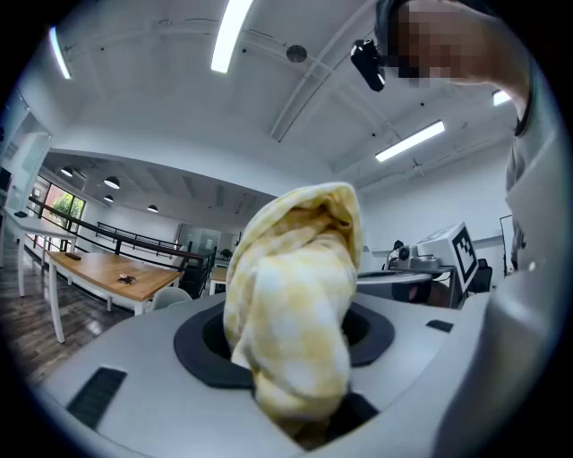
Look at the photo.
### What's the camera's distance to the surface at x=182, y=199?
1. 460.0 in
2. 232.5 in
2. 232.5 in

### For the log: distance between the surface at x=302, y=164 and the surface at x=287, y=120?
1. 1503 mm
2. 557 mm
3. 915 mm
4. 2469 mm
3. 915 mm

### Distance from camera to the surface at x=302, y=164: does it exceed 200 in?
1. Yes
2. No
2. No

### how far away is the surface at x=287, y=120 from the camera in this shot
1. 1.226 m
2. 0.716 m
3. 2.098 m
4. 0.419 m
3. 2.098 m

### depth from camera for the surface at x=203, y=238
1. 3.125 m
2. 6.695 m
2. 6.695 m

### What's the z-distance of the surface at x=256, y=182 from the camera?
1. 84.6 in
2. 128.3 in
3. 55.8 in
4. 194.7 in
1. 84.6 in

